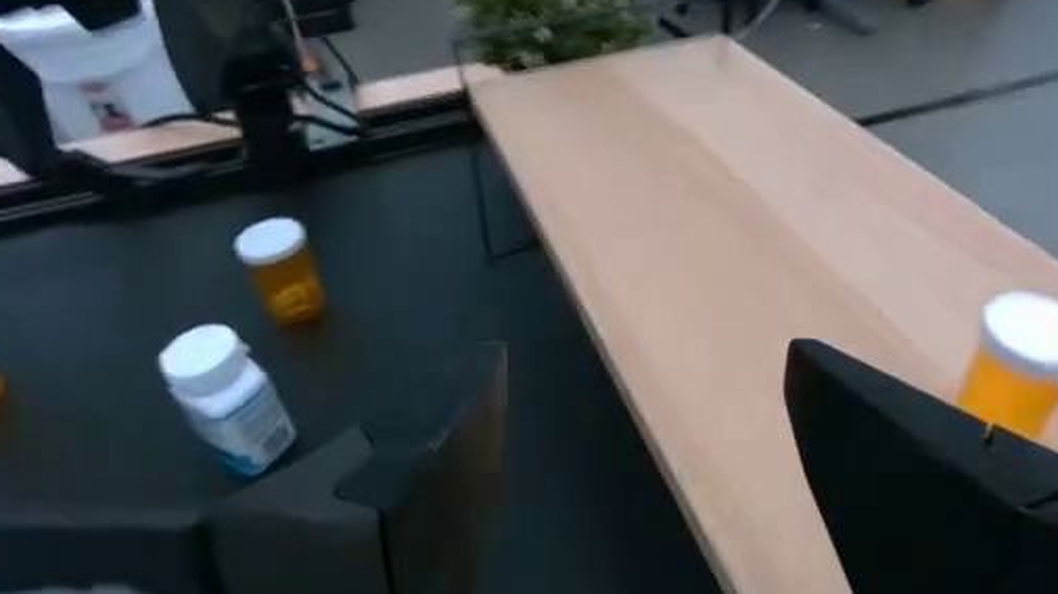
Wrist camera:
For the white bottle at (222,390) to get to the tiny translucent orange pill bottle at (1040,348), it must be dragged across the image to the right.
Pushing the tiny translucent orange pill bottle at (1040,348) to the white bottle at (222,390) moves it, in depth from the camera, farther
